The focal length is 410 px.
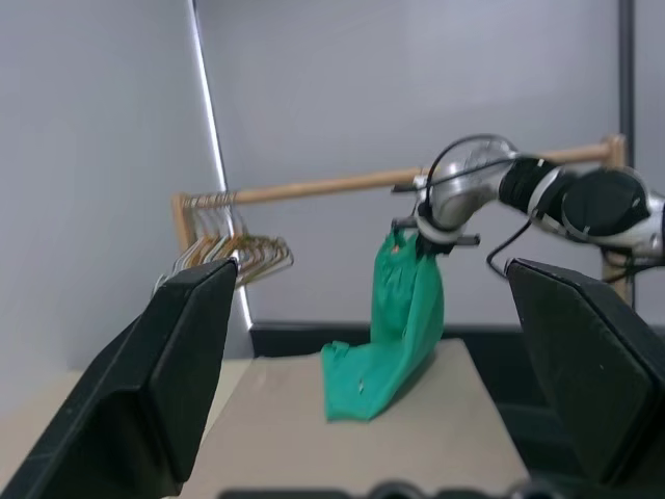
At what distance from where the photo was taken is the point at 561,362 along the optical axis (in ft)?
0.27

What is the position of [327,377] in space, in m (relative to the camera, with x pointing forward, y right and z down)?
(0.658, -0.008, 0.206)

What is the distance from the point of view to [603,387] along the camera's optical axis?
69 millimetres

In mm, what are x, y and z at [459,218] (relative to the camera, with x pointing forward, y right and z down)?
(520, 162, -40)

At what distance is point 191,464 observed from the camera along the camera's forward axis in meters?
0.07

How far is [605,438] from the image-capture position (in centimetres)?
6.9

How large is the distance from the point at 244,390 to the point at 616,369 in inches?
25.97

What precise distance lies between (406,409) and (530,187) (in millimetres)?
323

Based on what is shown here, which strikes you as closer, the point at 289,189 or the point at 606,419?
the point at 606,419

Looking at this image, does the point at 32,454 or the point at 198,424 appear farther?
the point at 198,424

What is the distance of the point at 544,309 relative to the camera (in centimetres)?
8.7

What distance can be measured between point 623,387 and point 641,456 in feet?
0.04

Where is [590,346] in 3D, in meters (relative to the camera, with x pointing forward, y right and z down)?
(0.073, 0.046, 0.017)

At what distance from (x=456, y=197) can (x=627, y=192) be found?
17.7cm

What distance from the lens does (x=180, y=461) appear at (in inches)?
2.73

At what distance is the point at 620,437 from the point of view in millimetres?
66

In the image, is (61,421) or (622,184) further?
(622,184)

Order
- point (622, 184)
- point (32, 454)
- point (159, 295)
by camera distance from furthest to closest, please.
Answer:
point (622, 184) → point (159, 295) → point (32, 454)

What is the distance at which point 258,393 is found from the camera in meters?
0.65

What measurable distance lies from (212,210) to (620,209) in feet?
2.12

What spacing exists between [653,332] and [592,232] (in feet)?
1.16

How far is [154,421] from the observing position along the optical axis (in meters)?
0.06

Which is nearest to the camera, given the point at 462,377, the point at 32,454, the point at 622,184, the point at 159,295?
the point at 32,454
